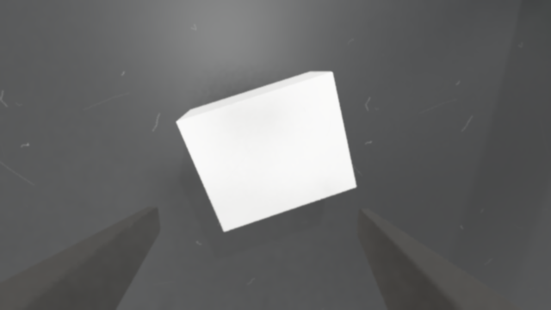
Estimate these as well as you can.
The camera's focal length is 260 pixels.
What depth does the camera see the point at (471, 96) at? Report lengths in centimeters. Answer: ~25.3 centimeters.
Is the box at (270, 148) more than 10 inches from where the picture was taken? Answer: No.
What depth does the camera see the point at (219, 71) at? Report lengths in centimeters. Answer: ~21.4 centimeters.
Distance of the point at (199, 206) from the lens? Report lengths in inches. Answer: ~9.8 inches.
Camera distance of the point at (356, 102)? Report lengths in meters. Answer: ~0.239 meters.
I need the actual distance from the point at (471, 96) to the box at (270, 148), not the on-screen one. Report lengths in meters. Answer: ~0.212 meters.
